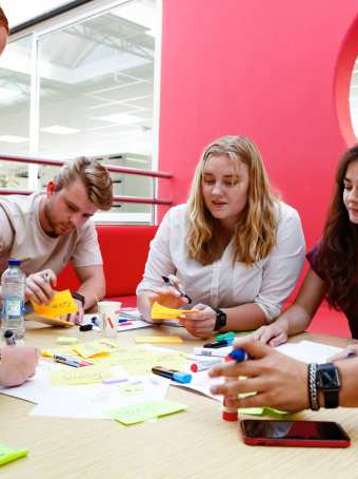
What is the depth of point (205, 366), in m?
1.178
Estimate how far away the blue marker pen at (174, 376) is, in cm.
107.6
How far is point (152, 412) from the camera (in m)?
0.885
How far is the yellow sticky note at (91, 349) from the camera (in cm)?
130.4
